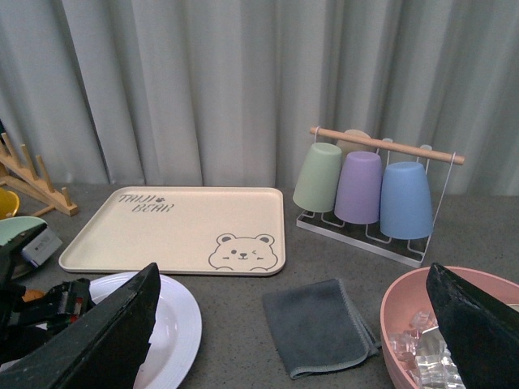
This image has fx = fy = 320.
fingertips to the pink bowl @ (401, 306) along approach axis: 19 cm
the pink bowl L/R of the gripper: right
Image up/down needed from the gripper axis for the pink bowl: down
